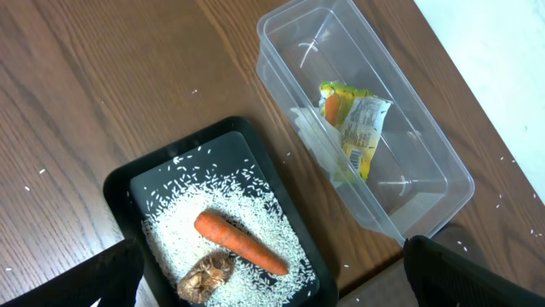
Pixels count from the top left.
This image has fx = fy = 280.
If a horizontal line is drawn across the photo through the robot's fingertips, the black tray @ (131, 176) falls above it.
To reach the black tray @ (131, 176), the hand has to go left.
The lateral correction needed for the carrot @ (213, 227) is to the left.
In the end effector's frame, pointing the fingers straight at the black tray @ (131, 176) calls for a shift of 176 mm to the left and 102 mm down.
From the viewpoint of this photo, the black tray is 340 mm away.
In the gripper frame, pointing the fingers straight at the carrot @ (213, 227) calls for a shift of 73 mm to the left and 153 mm down.
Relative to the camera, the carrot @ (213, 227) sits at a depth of 332 mm.
